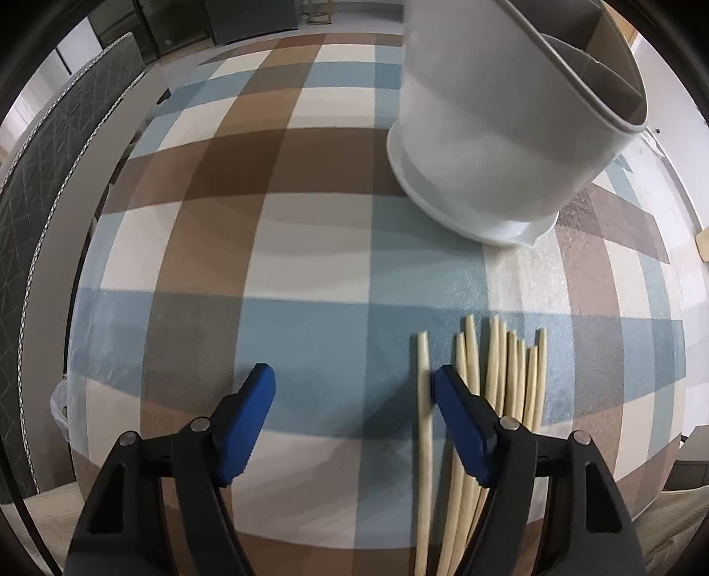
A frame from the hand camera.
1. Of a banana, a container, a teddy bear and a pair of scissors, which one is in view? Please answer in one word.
Container
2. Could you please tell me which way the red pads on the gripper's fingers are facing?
The pads are blue, and they face inward.
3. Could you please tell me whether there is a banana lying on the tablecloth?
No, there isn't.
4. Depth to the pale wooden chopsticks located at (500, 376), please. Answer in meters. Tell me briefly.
About 0.122 m.
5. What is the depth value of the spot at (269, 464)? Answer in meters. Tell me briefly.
About 0.111 m from the camera.
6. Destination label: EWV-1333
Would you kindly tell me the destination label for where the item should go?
The destination label is EWV-1333.
